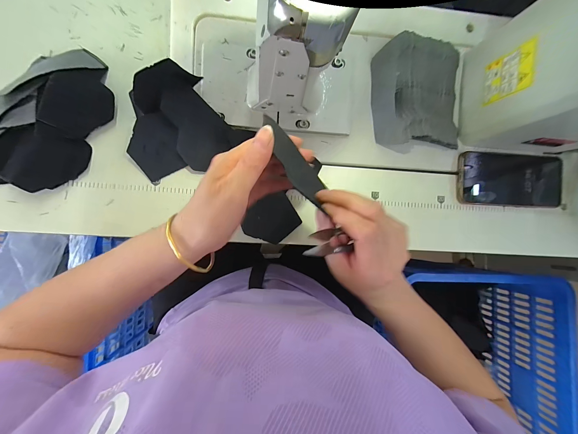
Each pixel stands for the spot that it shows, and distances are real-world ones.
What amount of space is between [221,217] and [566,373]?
0.848 metres

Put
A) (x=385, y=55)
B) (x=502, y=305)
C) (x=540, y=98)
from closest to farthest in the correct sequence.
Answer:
(x=540, y=98) < (x=385, y=55) < (x=502, y=305)

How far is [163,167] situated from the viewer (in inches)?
12.83

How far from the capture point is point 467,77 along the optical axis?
1.132 feet

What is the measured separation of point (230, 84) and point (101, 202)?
0.223 m

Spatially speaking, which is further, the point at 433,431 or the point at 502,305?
the point at 502,305

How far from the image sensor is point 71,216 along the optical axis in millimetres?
318

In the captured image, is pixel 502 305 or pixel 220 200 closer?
pixel 220 200

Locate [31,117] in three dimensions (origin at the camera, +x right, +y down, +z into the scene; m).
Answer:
(-0.311, -0.120, 0.302)

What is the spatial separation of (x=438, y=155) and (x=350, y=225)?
25.5 centimetres

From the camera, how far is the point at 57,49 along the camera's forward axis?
1.068 feet

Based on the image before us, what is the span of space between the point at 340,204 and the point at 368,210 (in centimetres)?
2.4

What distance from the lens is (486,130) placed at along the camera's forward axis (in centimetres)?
31.7

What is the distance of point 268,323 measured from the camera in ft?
0.655

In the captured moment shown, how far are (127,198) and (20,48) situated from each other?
0.229 meters

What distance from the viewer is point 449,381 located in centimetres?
28.2

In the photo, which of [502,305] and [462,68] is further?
[502,305]

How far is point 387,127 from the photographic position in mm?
342

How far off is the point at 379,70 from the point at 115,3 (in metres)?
0.368

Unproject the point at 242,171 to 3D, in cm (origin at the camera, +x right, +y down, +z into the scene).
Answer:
(-3.7, -3.6, 19.5)

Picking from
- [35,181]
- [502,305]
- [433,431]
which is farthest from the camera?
[502,305]

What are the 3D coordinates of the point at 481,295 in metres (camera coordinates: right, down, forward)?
(0.591, 0.240, 0.766)

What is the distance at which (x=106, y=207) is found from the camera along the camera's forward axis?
31.8 centimetres
